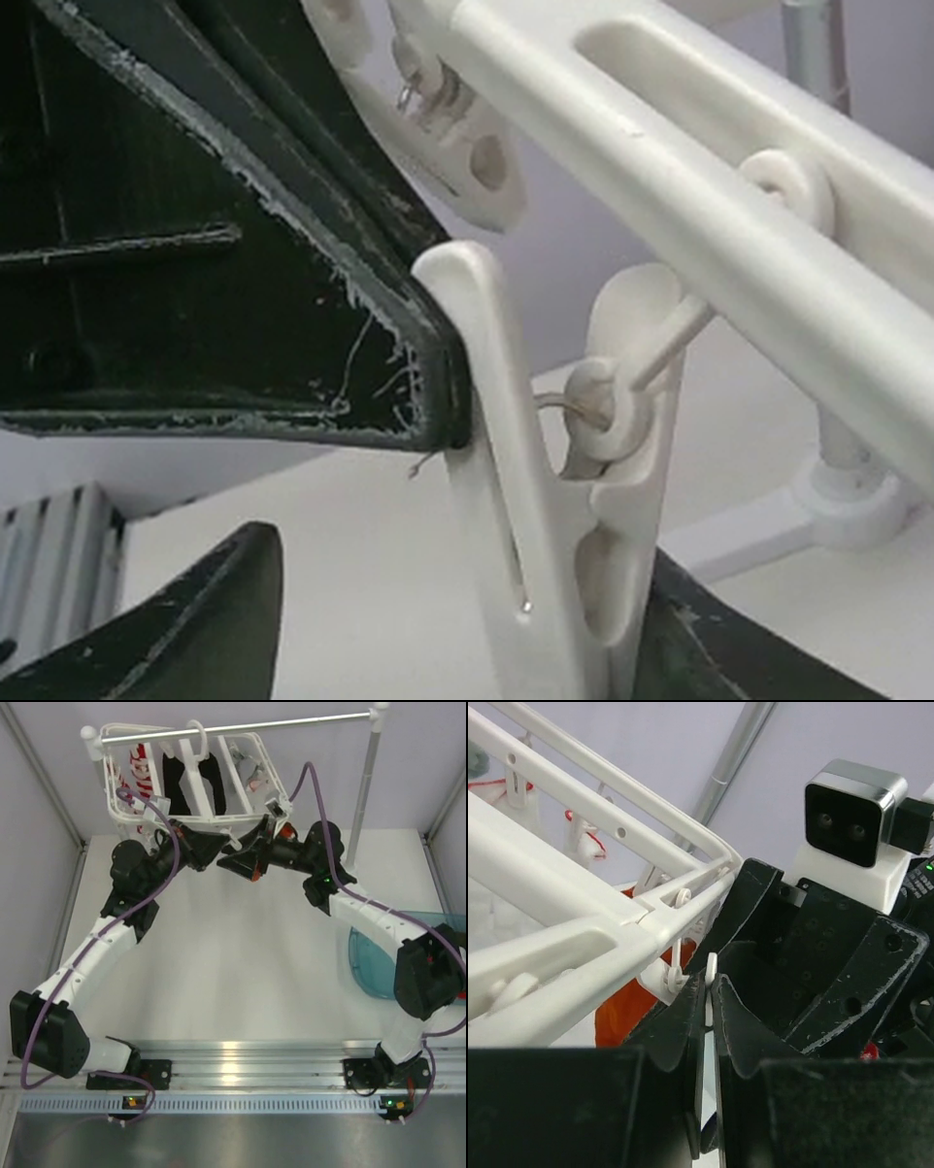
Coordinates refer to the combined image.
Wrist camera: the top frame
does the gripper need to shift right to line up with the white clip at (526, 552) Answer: Yes
